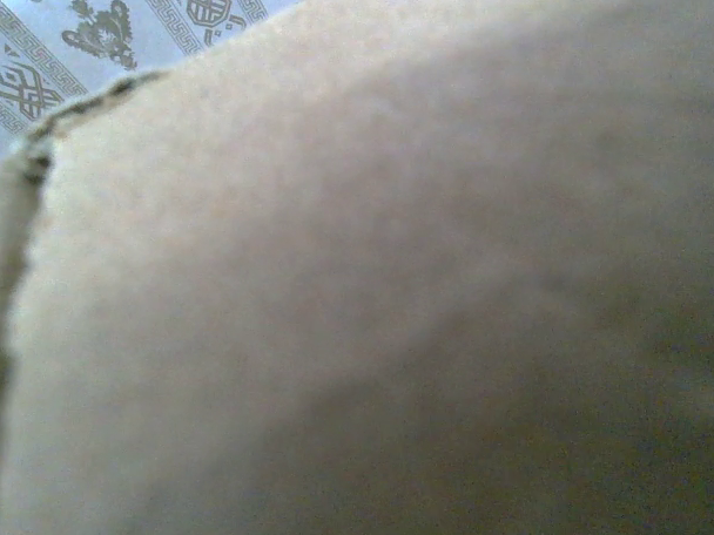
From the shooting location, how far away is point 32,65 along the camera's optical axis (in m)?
0.31

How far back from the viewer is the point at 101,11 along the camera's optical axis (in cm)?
29.7

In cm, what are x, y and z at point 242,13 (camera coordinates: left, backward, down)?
(8.2, -32.3, -18.2)

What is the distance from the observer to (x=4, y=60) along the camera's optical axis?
11.87 inches

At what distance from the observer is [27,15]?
0.29 metres

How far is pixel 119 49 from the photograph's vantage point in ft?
1.04

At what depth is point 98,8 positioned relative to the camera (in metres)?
0.30

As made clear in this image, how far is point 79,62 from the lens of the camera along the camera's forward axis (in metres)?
0.32

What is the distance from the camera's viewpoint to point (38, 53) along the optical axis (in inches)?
11.98

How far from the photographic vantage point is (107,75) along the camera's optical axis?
0.33 meters
